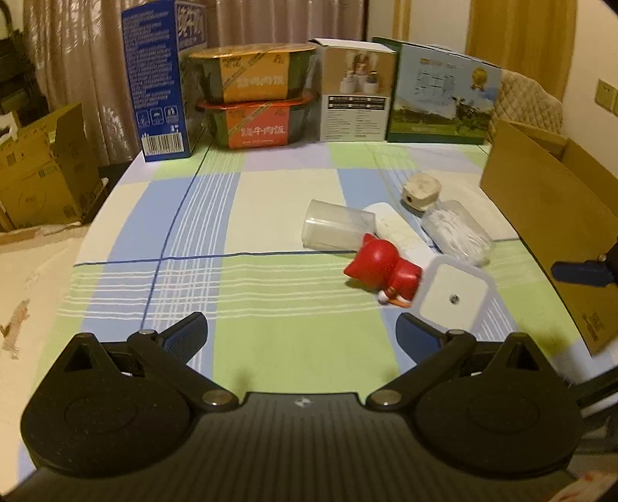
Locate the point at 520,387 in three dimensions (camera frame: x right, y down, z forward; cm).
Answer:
(5.6, 3.7, 5.1)

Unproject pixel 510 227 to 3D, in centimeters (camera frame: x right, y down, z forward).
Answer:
(30.5, -2.5, 34.2)

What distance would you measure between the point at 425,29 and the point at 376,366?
0.959m

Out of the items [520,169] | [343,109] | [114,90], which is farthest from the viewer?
[114,90]

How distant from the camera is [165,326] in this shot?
22.9 centimetres

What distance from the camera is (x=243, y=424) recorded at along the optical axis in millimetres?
51

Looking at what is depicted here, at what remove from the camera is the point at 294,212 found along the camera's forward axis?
0.350 metres

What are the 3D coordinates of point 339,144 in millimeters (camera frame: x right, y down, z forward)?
(67, -180, 495)

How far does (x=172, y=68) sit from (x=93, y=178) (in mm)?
878

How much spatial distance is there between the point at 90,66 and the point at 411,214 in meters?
1.640

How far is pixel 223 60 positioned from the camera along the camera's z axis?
33.8cm

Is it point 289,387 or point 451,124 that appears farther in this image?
point 451,124

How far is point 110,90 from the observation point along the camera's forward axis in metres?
1.093

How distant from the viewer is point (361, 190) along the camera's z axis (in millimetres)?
389

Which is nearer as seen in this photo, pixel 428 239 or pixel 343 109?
pixel 428 239

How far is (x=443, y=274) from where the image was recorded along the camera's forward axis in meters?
0.212

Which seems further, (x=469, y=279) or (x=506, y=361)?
(x=469, y=279)

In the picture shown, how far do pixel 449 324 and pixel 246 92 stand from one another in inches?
16.07

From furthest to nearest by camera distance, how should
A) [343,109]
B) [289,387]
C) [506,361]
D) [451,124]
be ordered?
[451,124], [343,109], [289,387], [506,361]

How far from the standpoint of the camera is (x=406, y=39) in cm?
78.2

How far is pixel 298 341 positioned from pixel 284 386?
1.61 inches

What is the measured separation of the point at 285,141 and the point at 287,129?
2.3cm

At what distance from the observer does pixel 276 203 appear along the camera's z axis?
362 mm
